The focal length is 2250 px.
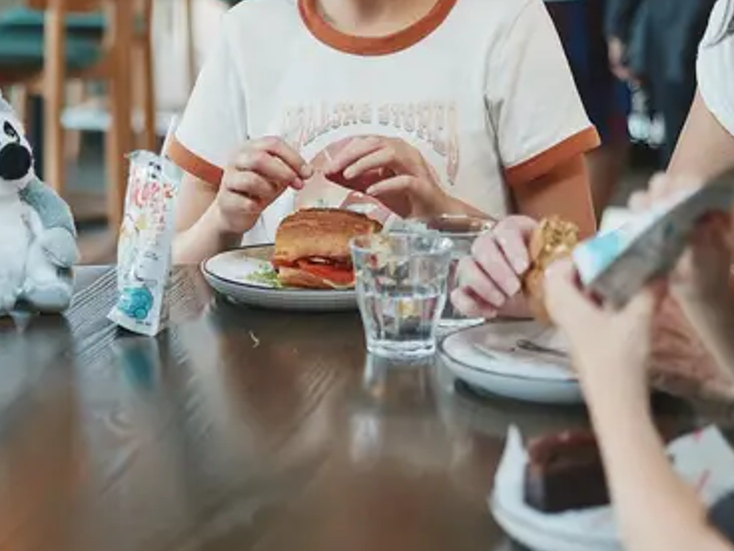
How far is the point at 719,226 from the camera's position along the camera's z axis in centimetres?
162

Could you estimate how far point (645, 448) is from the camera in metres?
1.38

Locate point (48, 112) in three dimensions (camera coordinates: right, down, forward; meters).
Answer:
(-0.86, -0.44, 6.02)

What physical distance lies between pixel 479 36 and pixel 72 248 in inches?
30.6

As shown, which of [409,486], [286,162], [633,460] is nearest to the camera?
[633,460]

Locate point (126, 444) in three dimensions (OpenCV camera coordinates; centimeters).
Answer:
(-19, 13, 177)

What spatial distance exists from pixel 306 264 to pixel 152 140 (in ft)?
16.0

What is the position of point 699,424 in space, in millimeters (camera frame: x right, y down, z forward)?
(262, 117, 1817)

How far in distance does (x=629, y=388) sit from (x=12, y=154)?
0.89 m

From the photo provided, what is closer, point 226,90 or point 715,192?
point 715,192

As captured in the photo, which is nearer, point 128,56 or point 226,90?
point 226,90

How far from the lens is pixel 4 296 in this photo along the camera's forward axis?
86.0 inches

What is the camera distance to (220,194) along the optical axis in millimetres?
2443

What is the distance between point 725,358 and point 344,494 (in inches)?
11.9

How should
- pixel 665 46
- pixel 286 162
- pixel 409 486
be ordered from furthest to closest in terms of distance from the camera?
pixel 665 46 > pixel 286 162 > pixel 409 486

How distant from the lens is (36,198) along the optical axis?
2183 mm

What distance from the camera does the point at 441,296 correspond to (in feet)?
6.71

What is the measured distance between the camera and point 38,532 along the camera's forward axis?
1.54 metres

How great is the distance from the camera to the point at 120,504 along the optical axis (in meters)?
1.61

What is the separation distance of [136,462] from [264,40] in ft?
3.89

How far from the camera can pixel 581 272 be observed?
1.48m

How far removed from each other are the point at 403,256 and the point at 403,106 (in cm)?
76

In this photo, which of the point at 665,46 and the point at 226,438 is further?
the point at 665,46
